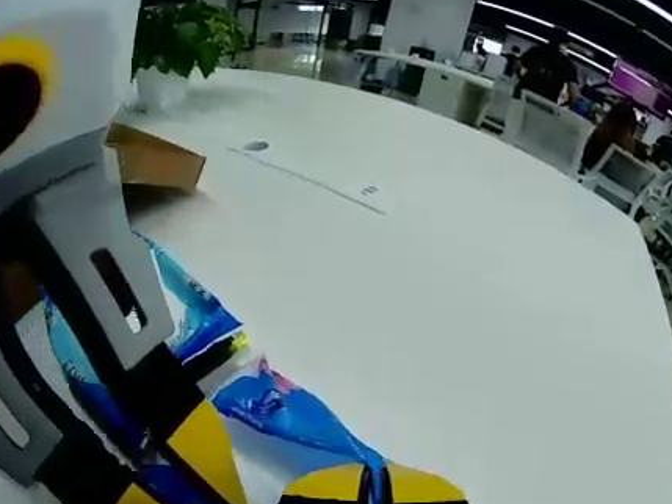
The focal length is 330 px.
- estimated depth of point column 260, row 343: 22.9 centimetres
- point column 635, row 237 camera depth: 51.7 centimetres
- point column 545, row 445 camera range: 17.5 centimetres
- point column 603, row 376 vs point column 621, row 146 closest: point column 603, row 376
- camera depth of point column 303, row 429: 13.0 centimetres
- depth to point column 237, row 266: 28.9 centimetres
